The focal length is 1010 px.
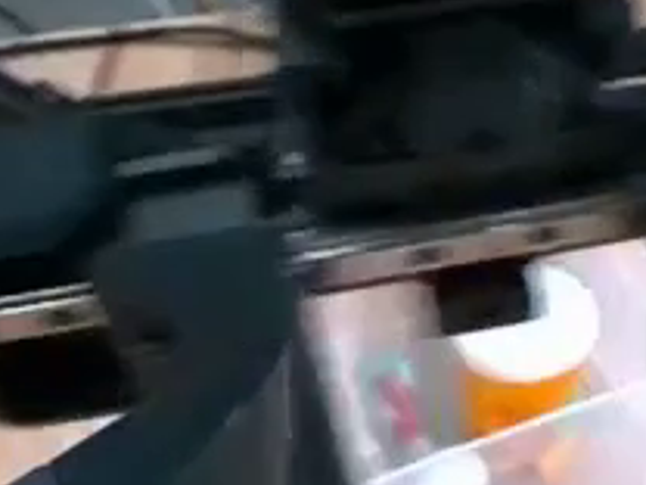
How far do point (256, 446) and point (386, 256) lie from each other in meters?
0.07

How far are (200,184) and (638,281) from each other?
0.872ft

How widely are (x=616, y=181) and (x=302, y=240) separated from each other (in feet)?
0.17

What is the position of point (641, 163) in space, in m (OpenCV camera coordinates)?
(0.053, -0.013, 0.163)

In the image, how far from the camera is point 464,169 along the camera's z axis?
15.3 cm

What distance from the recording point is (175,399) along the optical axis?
0.09m

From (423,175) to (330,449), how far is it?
4.4 cm

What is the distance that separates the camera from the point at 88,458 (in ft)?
0.26

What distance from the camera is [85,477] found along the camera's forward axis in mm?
76

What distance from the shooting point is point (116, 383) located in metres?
0.17

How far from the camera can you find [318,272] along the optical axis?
0.508 ft

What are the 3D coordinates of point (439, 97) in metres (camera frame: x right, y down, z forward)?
(0.018, -0.022, 0.154)

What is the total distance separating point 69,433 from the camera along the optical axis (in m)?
0.40

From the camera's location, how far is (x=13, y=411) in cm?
17.1

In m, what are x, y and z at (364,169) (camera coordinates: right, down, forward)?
(0.007, -0.011, 0.151)

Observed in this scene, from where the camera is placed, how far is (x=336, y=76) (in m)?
0.15
